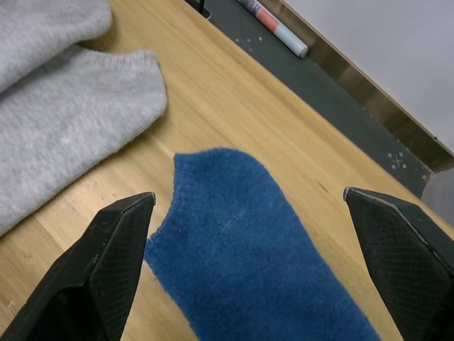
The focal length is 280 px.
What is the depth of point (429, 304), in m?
0.062
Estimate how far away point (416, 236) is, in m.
0.066
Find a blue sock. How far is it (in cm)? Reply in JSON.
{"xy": [232, 253], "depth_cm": 15.6}
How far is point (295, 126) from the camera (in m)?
0.198
